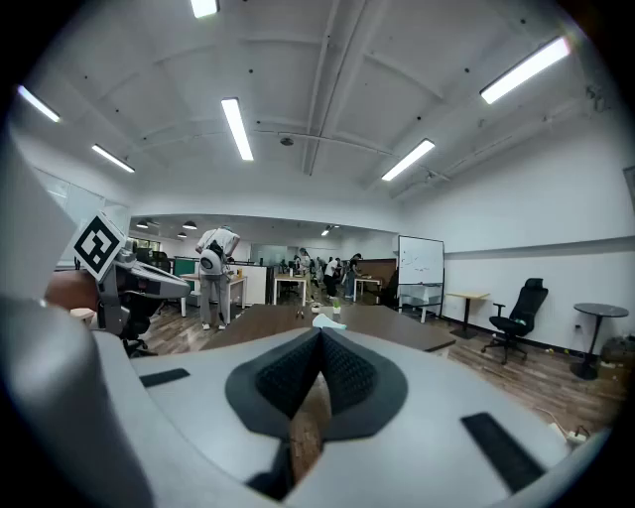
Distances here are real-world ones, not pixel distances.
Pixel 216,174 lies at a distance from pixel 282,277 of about 316 centimeters.
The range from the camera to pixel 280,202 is 339 centimeters.
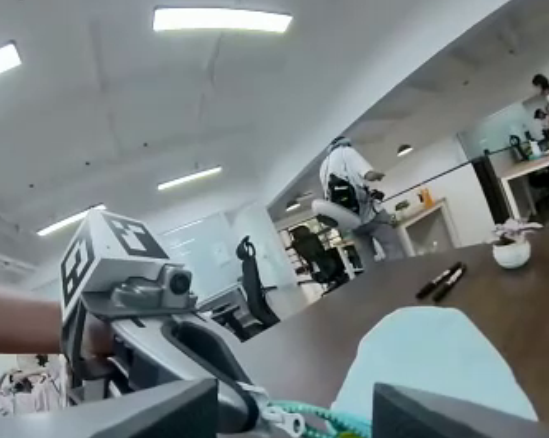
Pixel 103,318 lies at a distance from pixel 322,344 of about 37 centimeters.
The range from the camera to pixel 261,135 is 537 centimeters.
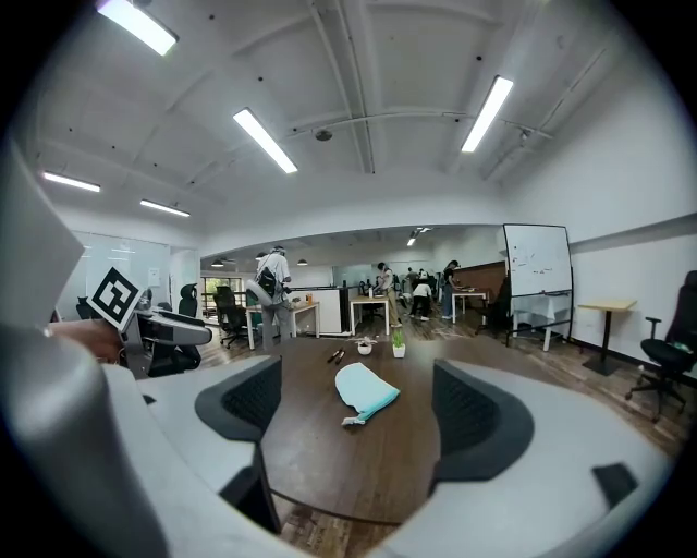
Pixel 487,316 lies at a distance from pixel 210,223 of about 750 centimeters.
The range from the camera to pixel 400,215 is 300 centimeters.
